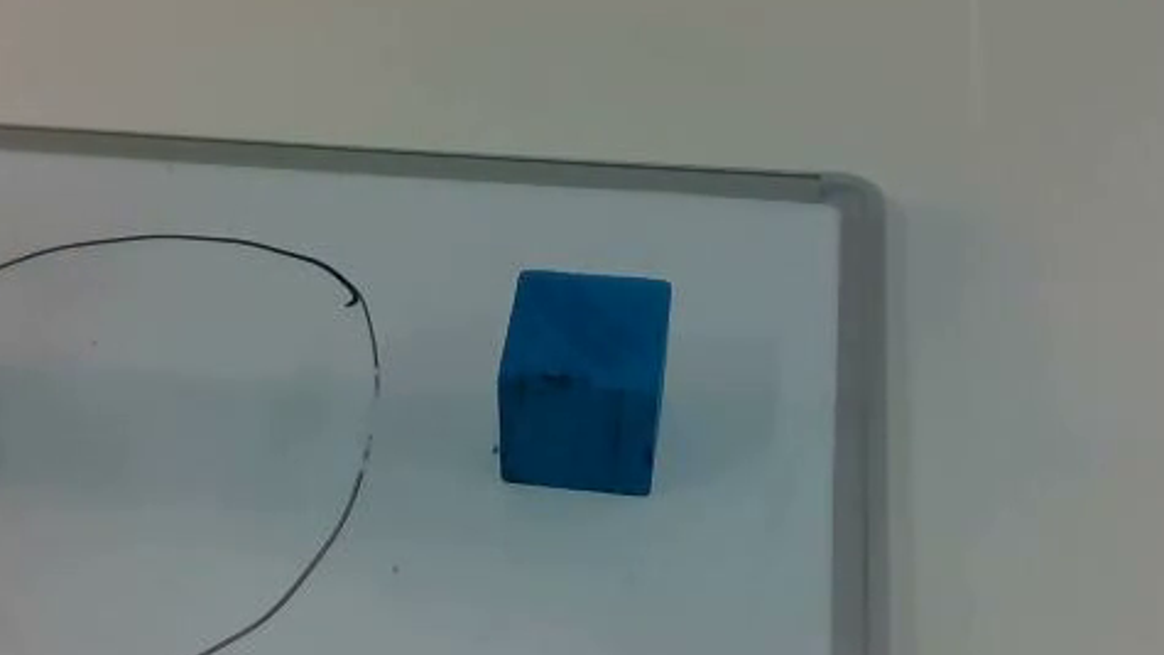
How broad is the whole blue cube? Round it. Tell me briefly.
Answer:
About 5 centimeters, judging by the image.
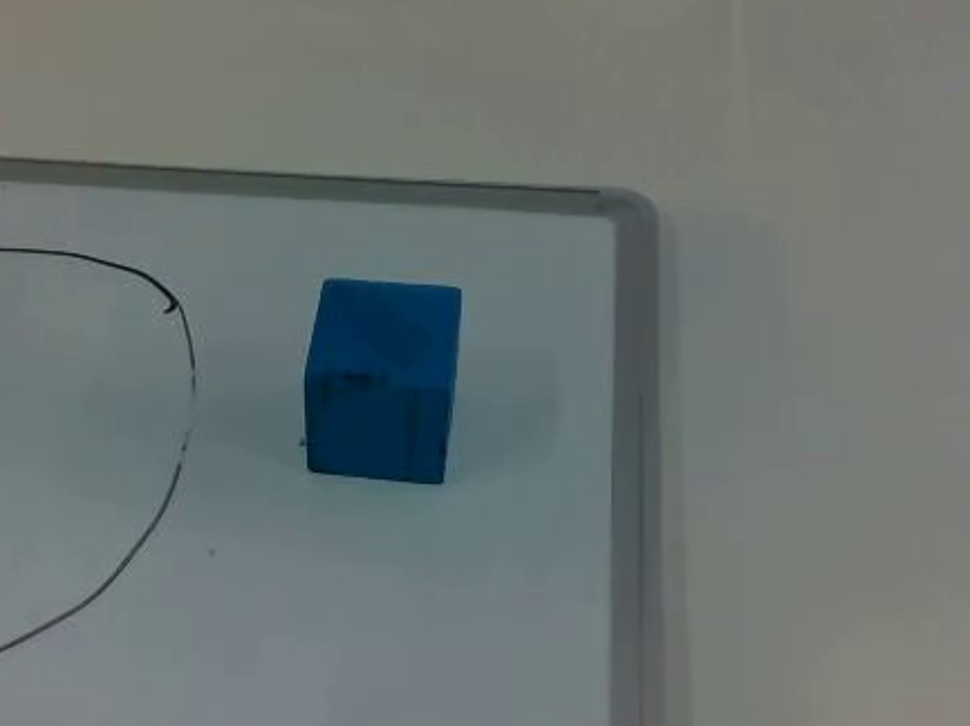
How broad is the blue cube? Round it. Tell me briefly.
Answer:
About 5 centimeters, judging by the image.
